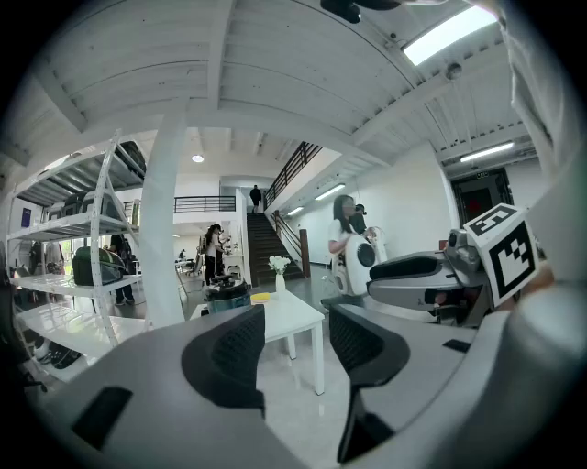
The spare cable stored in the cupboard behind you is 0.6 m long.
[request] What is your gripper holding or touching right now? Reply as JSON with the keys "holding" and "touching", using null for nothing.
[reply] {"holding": null, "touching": null}
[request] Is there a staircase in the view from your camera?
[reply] Yes, there is a staircase towards the back of the room.
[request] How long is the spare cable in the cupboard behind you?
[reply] 0.6 m
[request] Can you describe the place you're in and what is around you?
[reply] I'm in a large, bright indoor space with white walls, a white ceiling with beams, and a staircase at the back. In front of me is a white table with white flowers on it, and to the left are metal shelves holding various items. Several people are around the room, including one with long dark hair standing to the right of the table.
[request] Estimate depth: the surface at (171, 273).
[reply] The surface at (171, 273) sits 97cm from the camera.
